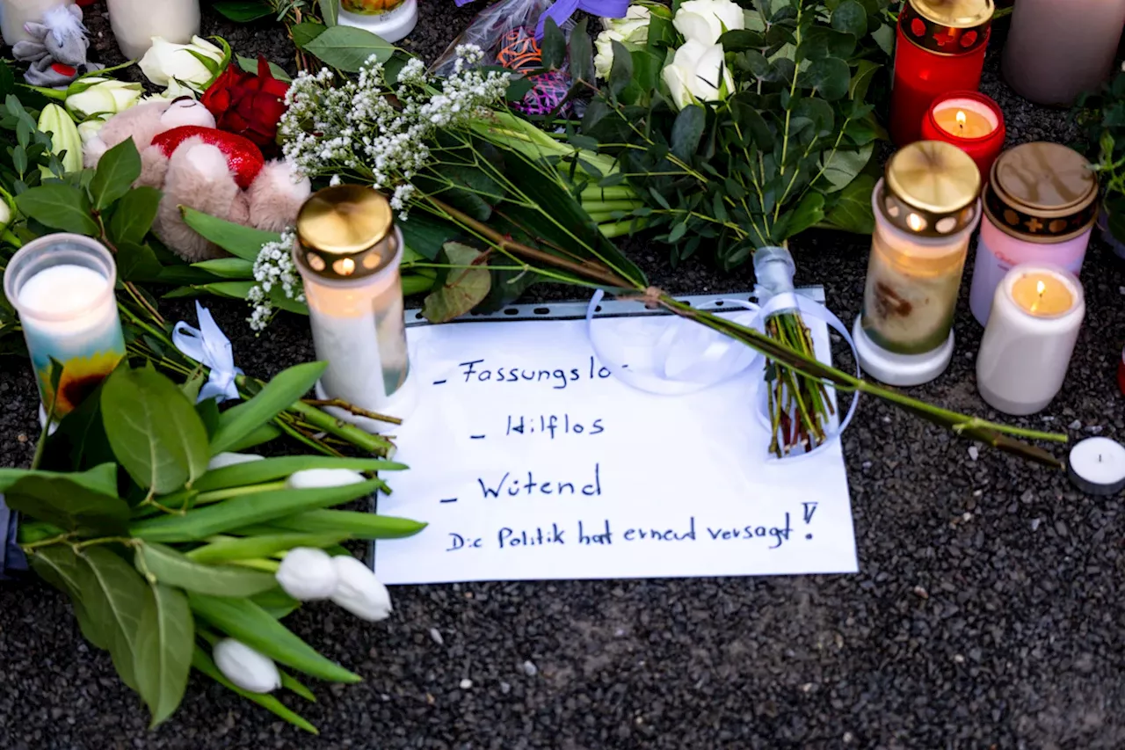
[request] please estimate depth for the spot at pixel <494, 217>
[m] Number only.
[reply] 1.51
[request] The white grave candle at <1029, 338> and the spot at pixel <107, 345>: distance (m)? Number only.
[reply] 0.61
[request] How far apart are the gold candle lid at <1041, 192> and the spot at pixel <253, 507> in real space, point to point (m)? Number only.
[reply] 0.55
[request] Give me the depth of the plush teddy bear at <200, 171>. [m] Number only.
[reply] 1.47
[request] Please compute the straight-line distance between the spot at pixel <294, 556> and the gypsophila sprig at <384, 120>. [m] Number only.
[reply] 0.35
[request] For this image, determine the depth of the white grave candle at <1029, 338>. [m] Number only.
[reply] 1.39
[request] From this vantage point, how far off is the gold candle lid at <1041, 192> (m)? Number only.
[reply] 1.39
